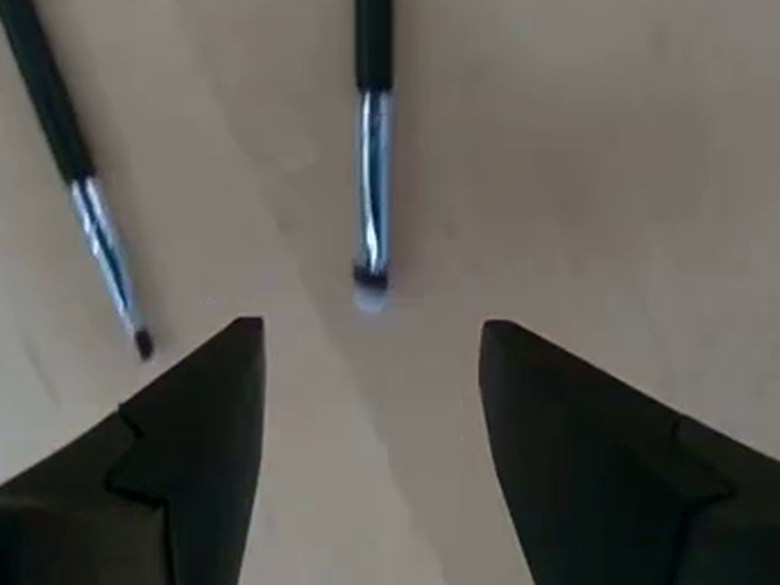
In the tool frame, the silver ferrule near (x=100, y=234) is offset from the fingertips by 0.050 meters to the left, 0.006 meters up and 0.033 meters forward.
